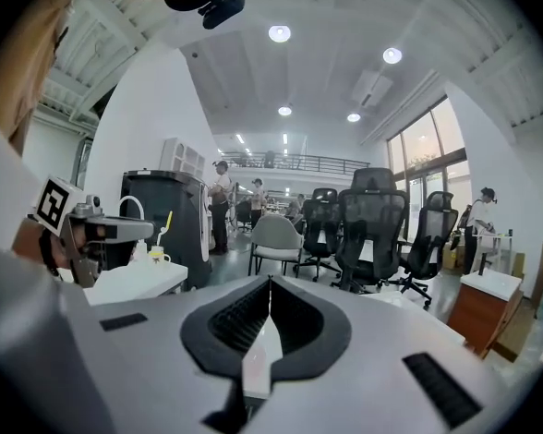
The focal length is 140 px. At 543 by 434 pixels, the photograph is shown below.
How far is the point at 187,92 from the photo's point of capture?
1.971m

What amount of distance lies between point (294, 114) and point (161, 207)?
613.8 centimetres

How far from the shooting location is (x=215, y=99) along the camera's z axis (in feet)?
14.187

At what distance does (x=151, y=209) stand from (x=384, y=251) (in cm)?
167.3

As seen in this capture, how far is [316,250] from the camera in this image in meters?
1.617

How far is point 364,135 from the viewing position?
15.798 feet

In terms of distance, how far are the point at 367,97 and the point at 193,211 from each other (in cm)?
523.7

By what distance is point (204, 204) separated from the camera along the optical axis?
121.4cm

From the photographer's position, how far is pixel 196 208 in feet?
3.466

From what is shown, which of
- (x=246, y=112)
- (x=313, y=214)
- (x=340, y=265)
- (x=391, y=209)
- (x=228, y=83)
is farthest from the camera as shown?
(x=246, y=112)

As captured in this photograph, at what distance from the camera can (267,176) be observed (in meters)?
5.827

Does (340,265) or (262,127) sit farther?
(262,127)

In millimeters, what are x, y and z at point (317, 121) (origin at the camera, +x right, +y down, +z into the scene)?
(1953, -4056, 4994)

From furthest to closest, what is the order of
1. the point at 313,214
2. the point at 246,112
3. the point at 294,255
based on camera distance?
the point at 246,112 → the point at 313,214 → the point at 294,255

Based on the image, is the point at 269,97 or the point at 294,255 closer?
the point at 294,255

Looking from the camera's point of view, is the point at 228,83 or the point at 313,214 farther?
the point at 228,83

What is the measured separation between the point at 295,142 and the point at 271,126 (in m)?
1.322

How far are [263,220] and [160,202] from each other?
77.1cm

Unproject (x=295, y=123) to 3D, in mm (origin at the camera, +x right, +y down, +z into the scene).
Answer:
(1047, -3999, 5156)

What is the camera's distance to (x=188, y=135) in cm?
238.4

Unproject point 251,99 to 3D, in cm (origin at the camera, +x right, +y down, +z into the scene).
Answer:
(-81.8, -474.1, 450.4)

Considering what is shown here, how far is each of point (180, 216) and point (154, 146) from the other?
177.3 centimetres

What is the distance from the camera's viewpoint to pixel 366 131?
4615 mm
